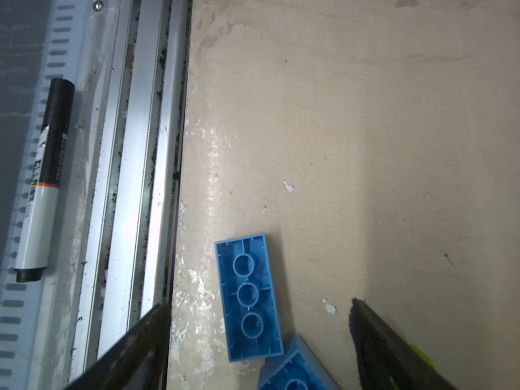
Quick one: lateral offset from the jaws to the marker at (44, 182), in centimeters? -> 15.7 left
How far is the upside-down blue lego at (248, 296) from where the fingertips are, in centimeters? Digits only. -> 4.1
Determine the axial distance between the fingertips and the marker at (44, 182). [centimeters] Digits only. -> 8.8
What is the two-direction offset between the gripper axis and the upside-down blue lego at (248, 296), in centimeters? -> 0.6 left and 2.6 down
